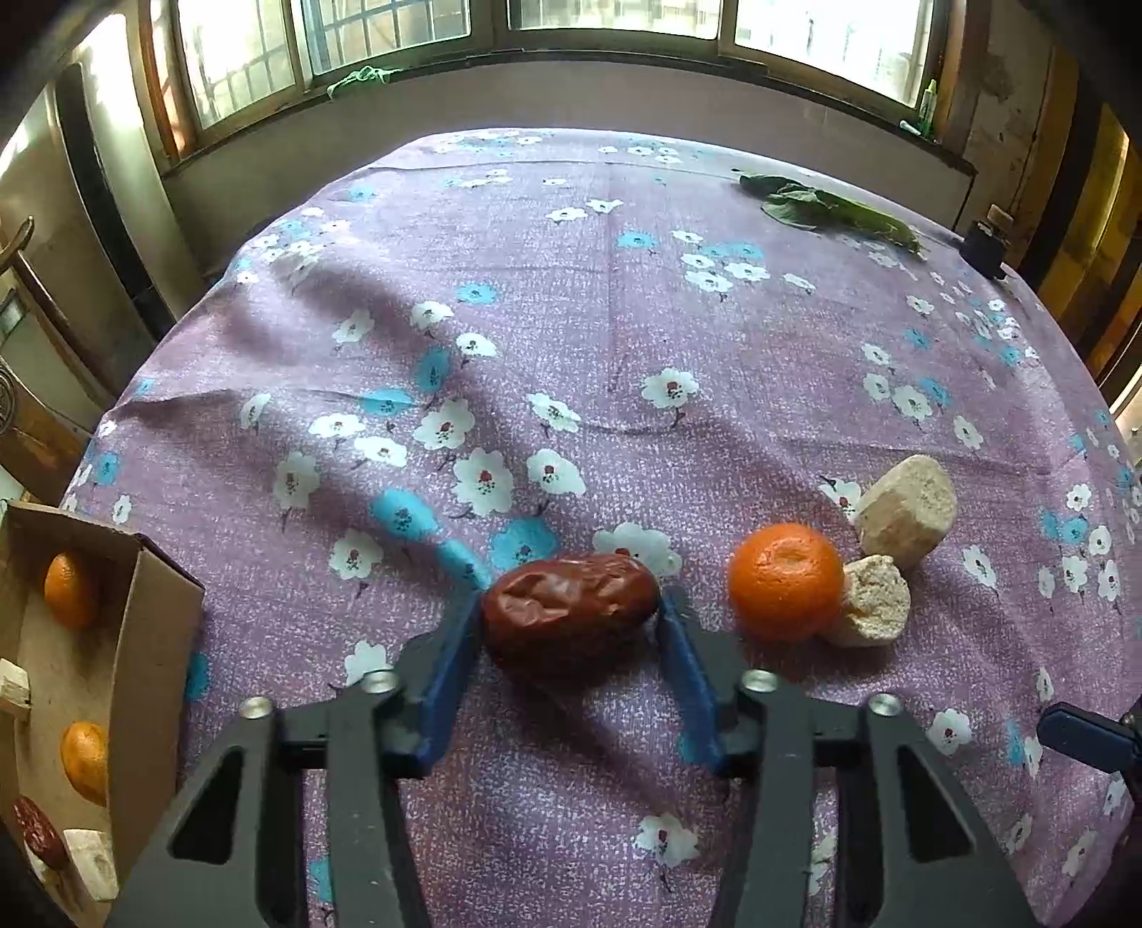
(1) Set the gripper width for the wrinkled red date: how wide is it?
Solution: 2.9 centimeters.
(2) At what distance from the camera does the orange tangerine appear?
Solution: 10.5 centimeters.
